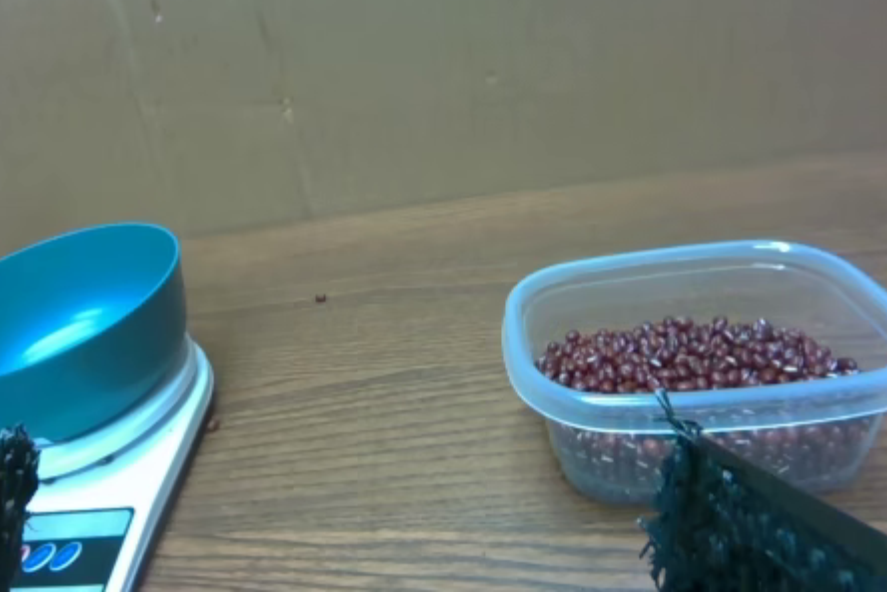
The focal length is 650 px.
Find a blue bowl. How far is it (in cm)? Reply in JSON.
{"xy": [58, 355], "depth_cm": 31.2}
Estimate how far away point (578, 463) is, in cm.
28.0
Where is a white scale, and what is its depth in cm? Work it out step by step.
Location: (110, 473)
Endpoints: (39, 440), (174, 494)
Apparent span = √((174 − 39)² + (494 − 440)²) = 145 px
Physical span ≈ 7.7 cm
Depth = focal length × physical span / apparent span = 650 × 7.7 / 145 = 34.5 cm
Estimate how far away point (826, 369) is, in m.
0.288
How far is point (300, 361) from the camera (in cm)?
44.4
